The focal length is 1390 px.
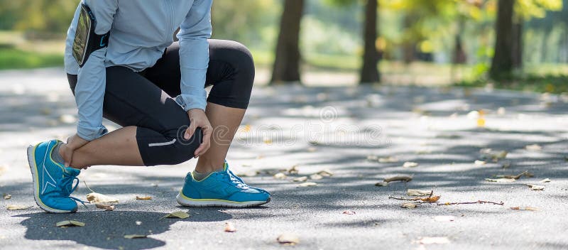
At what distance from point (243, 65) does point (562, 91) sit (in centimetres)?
1460

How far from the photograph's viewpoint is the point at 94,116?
20.3ft

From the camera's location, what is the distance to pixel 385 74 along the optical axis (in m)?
51.3

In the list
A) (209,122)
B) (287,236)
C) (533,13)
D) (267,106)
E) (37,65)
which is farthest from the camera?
(37,65)

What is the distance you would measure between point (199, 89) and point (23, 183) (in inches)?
106

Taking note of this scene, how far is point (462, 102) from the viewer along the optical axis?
62.1 feet

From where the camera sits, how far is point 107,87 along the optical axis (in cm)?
628

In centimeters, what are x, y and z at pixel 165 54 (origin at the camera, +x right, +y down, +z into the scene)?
(-58, -34, 676)

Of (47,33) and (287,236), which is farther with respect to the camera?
(47,33)

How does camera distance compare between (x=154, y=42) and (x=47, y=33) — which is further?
(x=47, y=33)

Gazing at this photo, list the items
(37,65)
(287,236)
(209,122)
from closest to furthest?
1. (287,236)
2. (209,122)
3. (37,65)

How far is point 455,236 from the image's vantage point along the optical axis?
5.51 m

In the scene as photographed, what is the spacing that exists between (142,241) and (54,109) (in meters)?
13.9

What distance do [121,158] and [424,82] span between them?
3569 centimetres

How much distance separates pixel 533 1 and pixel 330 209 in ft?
99.5

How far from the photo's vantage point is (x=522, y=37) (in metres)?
37.5

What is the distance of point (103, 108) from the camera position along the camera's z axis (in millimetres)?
6395

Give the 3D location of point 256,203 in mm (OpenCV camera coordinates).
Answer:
(-134, 385, 6803)

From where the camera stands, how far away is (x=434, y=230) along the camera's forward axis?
5703 mm

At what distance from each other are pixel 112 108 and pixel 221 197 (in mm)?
802

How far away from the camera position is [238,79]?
6.70 meters

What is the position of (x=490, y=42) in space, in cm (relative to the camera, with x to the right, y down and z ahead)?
(1033, -409, 6918)

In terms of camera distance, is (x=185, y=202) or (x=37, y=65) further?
(x=37, y=65)
